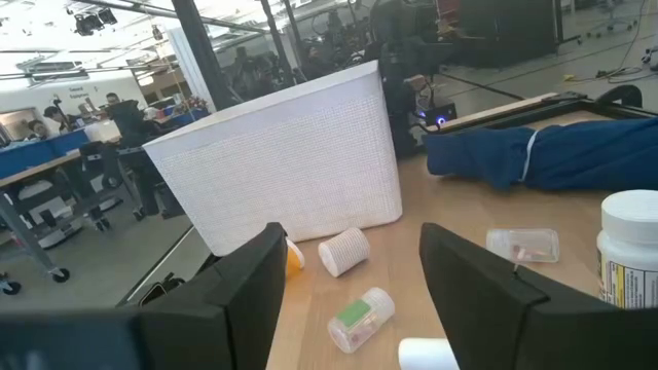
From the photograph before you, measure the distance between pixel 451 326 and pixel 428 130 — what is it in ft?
2.41

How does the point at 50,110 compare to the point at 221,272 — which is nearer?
the point at 221,272

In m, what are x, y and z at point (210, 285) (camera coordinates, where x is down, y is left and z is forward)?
(0.020, 0.023, 0.065)

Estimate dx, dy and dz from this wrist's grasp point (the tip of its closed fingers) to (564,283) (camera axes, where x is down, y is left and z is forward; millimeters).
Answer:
(74, -207, 192)

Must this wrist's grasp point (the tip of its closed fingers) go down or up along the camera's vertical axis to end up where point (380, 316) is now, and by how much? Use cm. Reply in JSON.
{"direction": "down", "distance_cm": 10.9}

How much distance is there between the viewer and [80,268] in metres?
3.06

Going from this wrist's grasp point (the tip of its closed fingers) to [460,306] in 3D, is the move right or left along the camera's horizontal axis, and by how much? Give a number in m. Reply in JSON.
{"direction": "right", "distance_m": 0.024}

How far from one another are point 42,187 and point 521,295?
450.2 centimetres

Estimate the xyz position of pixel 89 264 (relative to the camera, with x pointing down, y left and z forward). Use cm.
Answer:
(76.7, 222.2, 307.3)

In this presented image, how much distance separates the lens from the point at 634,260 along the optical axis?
0.22 m

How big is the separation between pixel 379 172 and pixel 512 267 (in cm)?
38.4

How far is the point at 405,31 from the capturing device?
0.60m

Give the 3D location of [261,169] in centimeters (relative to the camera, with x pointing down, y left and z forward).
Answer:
(-1.9, 9.3, 47.1)

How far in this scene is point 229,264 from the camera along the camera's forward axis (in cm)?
7.4

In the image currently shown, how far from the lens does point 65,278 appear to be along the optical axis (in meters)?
2.95

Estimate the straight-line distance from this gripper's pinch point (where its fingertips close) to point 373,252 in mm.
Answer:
346

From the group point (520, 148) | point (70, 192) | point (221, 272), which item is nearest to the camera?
point (221, 272)

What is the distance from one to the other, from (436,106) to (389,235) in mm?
2444

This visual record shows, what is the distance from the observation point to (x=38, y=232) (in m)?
3.31

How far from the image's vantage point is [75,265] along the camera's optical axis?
3.16 m

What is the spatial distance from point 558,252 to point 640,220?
134 mm

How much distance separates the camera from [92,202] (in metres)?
3.62

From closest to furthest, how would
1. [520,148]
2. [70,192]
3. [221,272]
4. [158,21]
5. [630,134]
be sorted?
[221,272]
[630,134]
[520,148]
[70,192]
[158,21]

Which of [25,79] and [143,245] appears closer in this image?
[143,245]

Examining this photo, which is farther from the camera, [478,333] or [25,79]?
[25,79]

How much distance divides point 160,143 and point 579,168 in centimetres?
55.5

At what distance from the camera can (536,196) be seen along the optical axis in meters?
0.44
